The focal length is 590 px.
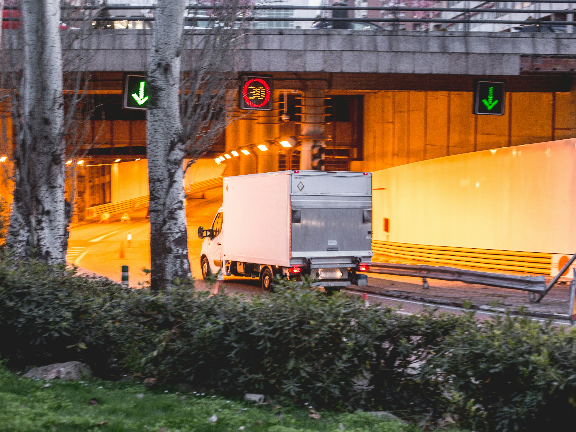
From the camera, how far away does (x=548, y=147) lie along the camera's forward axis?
54.6 ft

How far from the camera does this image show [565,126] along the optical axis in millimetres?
17498

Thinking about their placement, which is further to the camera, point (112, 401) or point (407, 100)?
point (407, 100)

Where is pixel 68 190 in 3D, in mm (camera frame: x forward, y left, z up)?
(11017, 4091, 485)

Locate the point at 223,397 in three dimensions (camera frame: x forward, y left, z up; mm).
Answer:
(5142, 564, -1587)

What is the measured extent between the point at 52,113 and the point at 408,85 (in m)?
13.1

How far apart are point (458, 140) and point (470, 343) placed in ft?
54.7

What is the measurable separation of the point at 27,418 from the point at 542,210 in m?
15.7

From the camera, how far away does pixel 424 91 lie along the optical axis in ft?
66.6

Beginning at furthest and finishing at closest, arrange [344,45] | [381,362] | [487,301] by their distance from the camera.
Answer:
[344,45] > [487,301] > [381,362]

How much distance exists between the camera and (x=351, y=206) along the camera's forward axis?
14267 mm

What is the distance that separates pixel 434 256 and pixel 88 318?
16.8 meters

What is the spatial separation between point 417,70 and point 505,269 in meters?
6.68

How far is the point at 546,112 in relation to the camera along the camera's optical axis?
18.0 m

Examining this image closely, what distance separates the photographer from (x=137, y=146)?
3337 centimetres

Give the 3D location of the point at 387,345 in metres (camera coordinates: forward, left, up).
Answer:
(5.38, -0.91, -1.18)

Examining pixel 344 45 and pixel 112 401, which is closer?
pixel 112 401

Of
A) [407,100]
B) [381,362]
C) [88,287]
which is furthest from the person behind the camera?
[407,100]

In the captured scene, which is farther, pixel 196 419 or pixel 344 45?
pixel 344 45

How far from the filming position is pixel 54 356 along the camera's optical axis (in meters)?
6.09

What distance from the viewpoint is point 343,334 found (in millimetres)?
5230

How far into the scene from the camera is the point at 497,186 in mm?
18172

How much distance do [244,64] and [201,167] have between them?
155 feet
